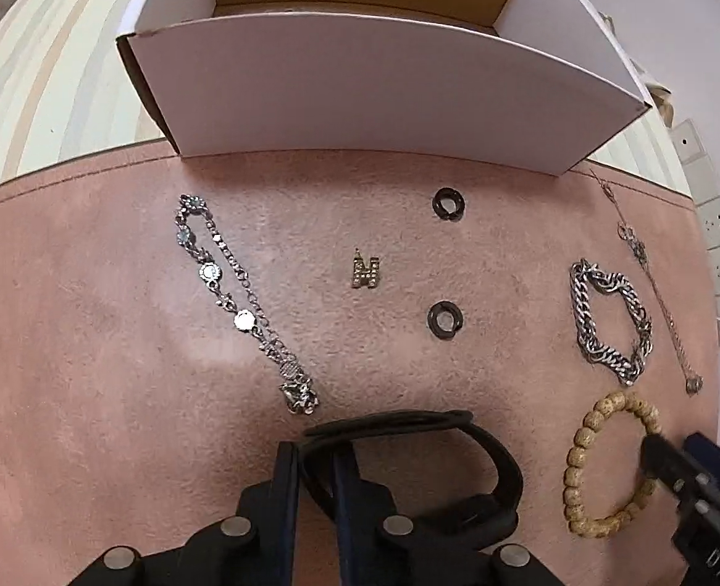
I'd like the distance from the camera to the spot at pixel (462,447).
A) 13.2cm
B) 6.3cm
A
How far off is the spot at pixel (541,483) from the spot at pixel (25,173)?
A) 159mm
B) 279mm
B
